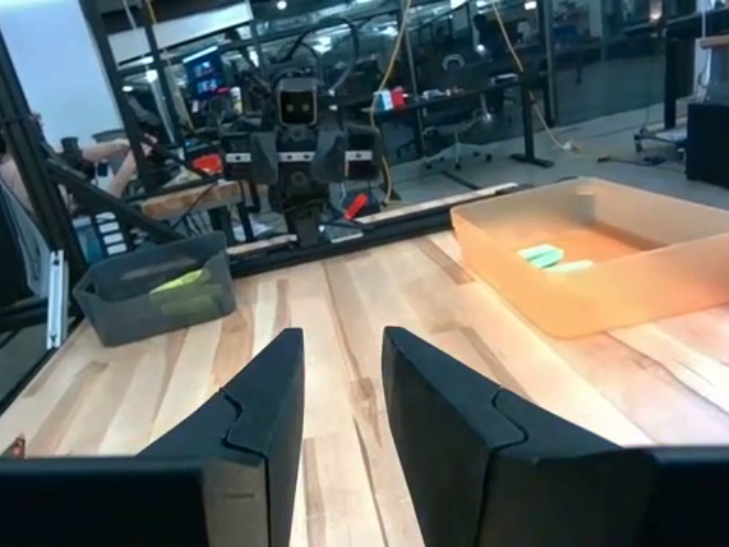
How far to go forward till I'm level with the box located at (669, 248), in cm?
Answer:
27.8cm more.
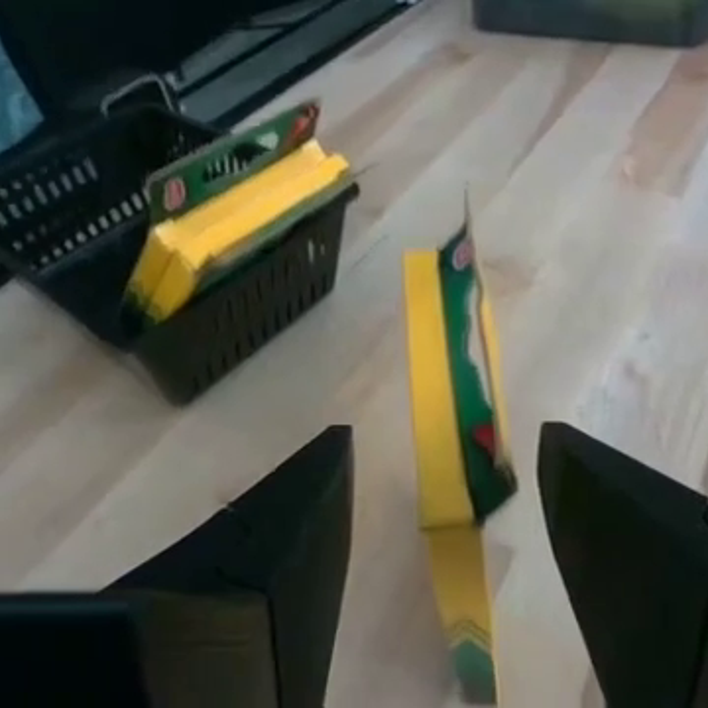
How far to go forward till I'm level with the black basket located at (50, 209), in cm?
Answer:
21.3cm more.
